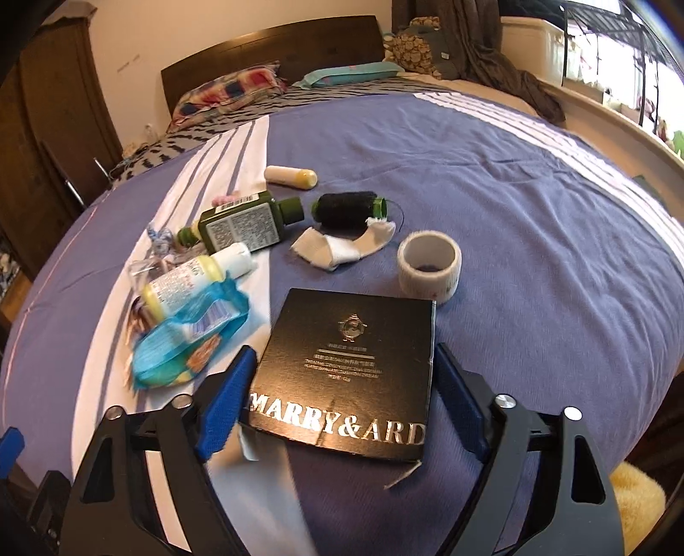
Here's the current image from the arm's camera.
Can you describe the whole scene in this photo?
A gripper reaches over a bed covered with a blue and white striped sheet, with its jaws on either side of a flat dark box. Various small items lie nearby, including bottles, a roll of tape, a spool of dark thread and a crinkly packet. Pillows and a dark headboard are at the far end, with wooden furniture to the left and a bright window area to the right.
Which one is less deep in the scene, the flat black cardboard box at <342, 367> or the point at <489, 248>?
The flat black cardboard box at <342, 367>.
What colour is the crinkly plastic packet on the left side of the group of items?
The packet is mostly turquoise blue.
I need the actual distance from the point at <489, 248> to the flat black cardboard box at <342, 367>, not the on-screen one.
0.128 meters.
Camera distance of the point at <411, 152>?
0.302 meters.
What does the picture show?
It shows a gripper above a bed on which a collection of small household items has been laid out.
